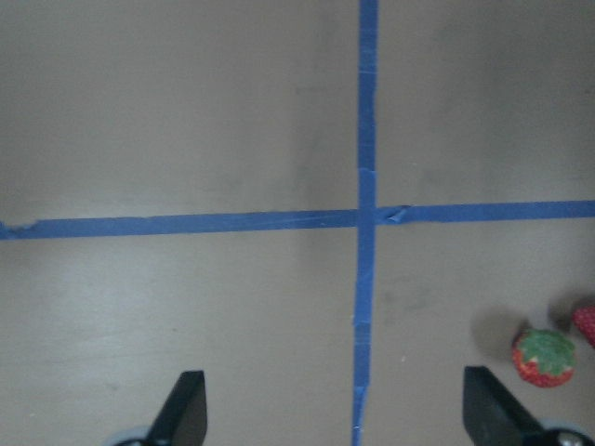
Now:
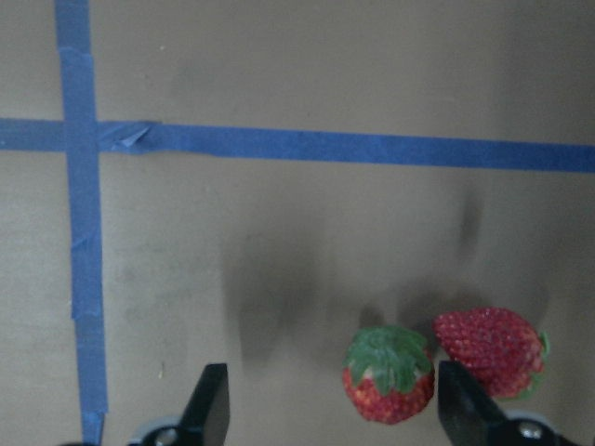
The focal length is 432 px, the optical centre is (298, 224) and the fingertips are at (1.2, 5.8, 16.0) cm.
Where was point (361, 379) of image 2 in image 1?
[528, 361]
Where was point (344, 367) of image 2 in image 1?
[517, 349]
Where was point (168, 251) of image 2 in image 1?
[413, 280]
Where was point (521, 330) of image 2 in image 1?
out of view
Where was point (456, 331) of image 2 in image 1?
[591, 319]
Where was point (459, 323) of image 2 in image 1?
[592, 314]
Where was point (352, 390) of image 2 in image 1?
[519, 363]
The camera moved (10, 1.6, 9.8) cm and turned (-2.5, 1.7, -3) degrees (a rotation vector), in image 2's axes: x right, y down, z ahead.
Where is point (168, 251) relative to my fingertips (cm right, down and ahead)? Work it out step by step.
In image 1: (413, 280)
Lens distortion: small
Without the rotation = (413, 280) rotated by (2.5, -1.7, 3) degrees = (396, 266)
Parallax in x = 396 - 168 = 228 px
Pixels from centre = 396 - 298 = 98 px
Depth = (focal length × move right - pixels from centre × move ahead) / parallax = (432 × 10 - 98 × 9.8) / 228 = (4320 - 960.4) / 228 = 3359.6 / 228 = 14.7 cm
Right of the camera = (x - centre x) × depth / focal length = (168 - 298) × 14.7 / 432 = -4.4 cm
Down from the camera = (y - centre y) × depth / focal length = (251 - 224) × 14.7 / 432 = 0.9 cm
From the fingertips = (right, down, depth) - fingertips = (-4.4, 0.9, 14.7) - (1.2, 5.8, 16.0) = (-5.6, -4.9, -1.3) cm
Between the fingers? no
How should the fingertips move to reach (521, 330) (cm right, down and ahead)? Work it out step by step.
In image 1: out of view, so can't triangulate
Depth by eye ≈ 14.6 cm
Right of the camera = (x - centre x) × depth / focal length = (521 - 298) × 14.6 / 432 = 7.5 cm
Down from the camera = (y - centre y) × depth / focal length = (330 - 224) × 14.6 / 432 = 3.6 cm
From the fingertips = (right, down, depth) - fingertips = (7.5, 3.6, 14.6) - (1.2, 5.8, 16.0) = (6.3, -2.2, -1.4) cm
Between the fingers? no
